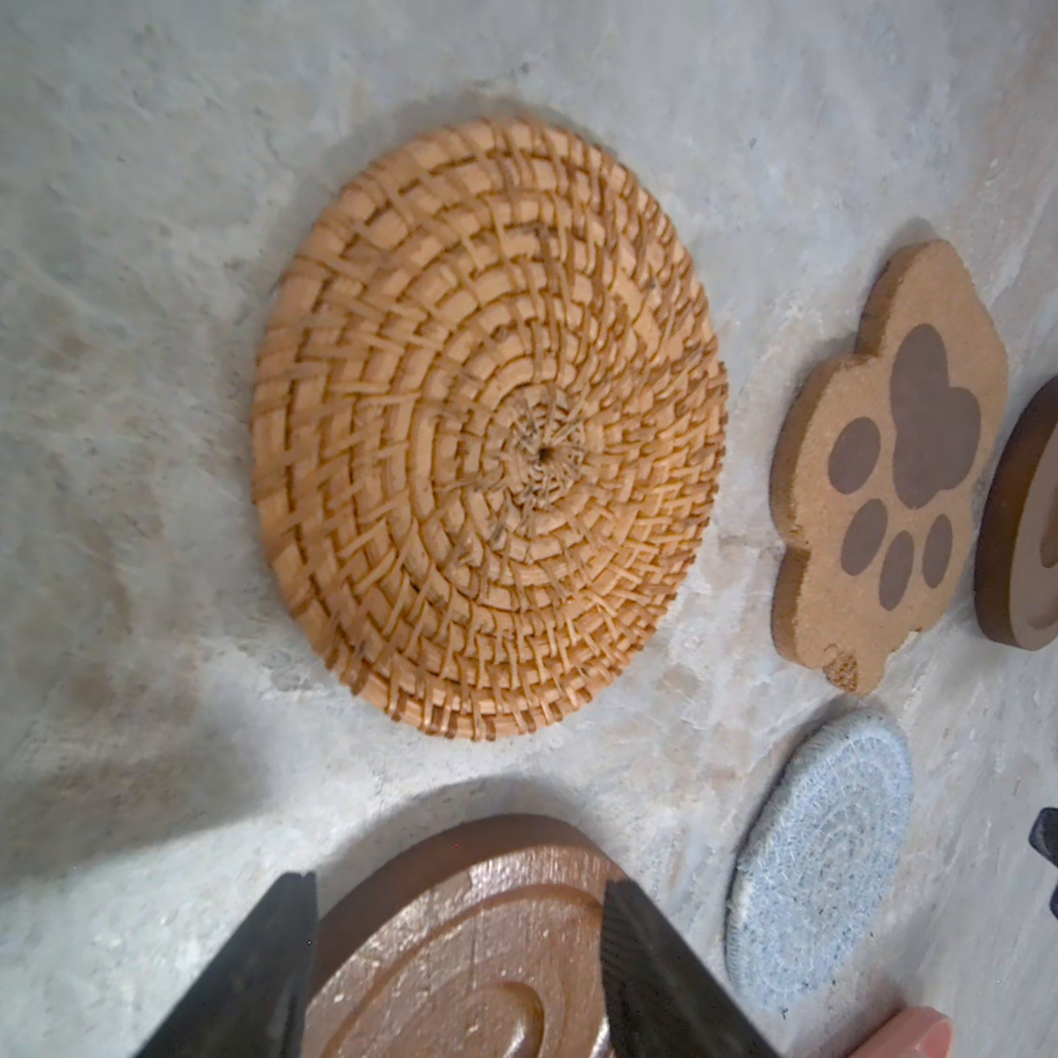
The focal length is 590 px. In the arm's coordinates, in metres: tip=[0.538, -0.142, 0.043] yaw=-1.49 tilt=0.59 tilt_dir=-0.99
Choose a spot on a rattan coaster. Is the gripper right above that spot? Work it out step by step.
Rattan coaster: pixel (487, 430)
Going straight down, the gripper lands at: (379, 805)
Gap right in the image: about 0.020 m
Gap up in the image: about 0.069 m
Image right, in the arm's axes = (cos(yaw), sin(yaw)) = (cos(-1.49), sin(-1.49)) = (0.081, -0.997)
Image up, in the arm's axes = (-sin(yaw), cos(yaw)) = (0.997, 0.081)
Move = gap right * image right + gap up * image up = 0.020 * (0.081, -0.997) + 0.069 * (0.997, 0.081) = (0.070, -0.014) m
New position = tip + move = (0.538, -0.142) + (0.070, -0.014) = (0.608, -0.156) m
Length of the move = sqrt(0.070^2 + (-0.014)^2) = 0.071 m
Lined up (within 0.02 m)? 0.071 >= 0.02, so no
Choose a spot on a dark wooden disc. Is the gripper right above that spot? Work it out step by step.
Dark wooden disc: pixel (449, 971)
Going straight down, the gripper lands at: (379, 805)
Gap right in the image: about 0.012 m
Gap up in the image: about -0.038 m
Image right, in the arm's axes = (cos(yaw), sin(yaw)) = (cos(-1.49), sin(-1.49)) = (0.081, -0.997)
Image up, in the arm's axes = (-sin(yaw), cos(yaw)) = (0.997, 0.081)
Move = gap right * image right + gap up * image up = 0.012 * (0.081, -0.997) + (-0.038) * (0.997, 0.081) = (-0.037, -0.015) m
New position = tip + move = (0.538, -0.142) + (-0.037, -0.015) = (0.501, -0.157) m
Length of the move = sqrt((-0.037)^2 + (-0.015)^2) = 0.040 m
Lined up (within 0.02 m)? 0.040 >= 0.02, so no
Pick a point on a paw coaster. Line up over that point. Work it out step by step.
Paw coaster: pixel (890, 459)
Going straight down, the gripper lands at: (379, 805)
Gap right in the image: about 0.162 m
Gap up in the image: about 0.061 m
Image right, in the arm's axes = (cos(yaw), sin(yaw)) = (cos(-1.49), sin(-1.49)) = (0.081, -0.997)
Image up, in the arm's axes = (-sin(yaw), cos(yaw)) = (0.997, 0.081)
Move = gap right * image right + gap up * image up = 0.162 * (0.081, -0.997) + 0.061 * (0.997, 0.081) = (0.074, -0.157) m
New position = tip + move = (0.538, -0.142) + (0.074, -0.157) = (0.612, -0.299) m
Length of the move = sqrt(0.074^2 + (-0.157)^2) = 0.174 m
Lined up to begin with (within 0.02 m)? 0.174 >= 0.02, so no
